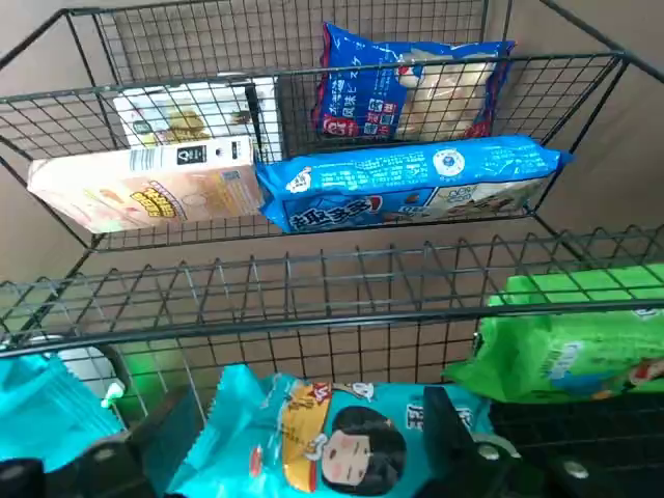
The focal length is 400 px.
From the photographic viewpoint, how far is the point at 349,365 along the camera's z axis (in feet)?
2.173

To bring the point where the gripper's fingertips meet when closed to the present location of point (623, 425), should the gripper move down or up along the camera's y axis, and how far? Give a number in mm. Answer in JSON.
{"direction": "down", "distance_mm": 51}

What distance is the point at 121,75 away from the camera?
0.423 m

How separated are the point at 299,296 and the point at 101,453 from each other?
49.7 cm

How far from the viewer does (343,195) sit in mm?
291

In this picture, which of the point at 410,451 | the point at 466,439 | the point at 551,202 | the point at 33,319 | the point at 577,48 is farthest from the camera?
the point at 551,202

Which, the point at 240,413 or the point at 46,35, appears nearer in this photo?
the point at 240,413

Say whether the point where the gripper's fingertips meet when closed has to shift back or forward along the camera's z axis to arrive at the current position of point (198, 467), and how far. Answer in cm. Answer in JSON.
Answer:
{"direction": "back", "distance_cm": 1.9}

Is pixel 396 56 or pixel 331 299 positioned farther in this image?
pixel 331 299

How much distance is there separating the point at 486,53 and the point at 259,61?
0.232 meters

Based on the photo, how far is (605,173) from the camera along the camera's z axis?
0.525 meters

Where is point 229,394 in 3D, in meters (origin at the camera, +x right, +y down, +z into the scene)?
(-0.039, 0.055, 0.153)

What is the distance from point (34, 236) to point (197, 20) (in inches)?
13.70

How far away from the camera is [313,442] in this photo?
146 millimetres

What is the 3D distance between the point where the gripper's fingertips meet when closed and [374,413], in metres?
0.026

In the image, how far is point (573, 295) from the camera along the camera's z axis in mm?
137

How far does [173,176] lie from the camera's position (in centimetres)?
28.2

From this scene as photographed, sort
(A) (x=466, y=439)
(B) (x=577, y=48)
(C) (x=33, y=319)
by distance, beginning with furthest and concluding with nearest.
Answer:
(B) (x=577, y=48)
(C) (x=33, y=319)
(A) (x=466, y=439)

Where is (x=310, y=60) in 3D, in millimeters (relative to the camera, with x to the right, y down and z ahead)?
(-24, -204, 429)

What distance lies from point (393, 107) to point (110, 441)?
1.245 feet

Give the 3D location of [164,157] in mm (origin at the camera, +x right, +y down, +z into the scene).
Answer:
(-117, -65, 278)

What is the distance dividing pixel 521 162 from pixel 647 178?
372 millimetres

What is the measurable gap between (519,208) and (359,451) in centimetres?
26.3

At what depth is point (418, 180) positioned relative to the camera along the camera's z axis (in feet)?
0.945

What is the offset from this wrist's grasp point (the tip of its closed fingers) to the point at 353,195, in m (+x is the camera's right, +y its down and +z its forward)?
(0.023, -0.094, 0.135)

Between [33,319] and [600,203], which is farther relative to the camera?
[600,203]

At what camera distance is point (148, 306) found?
0.588m
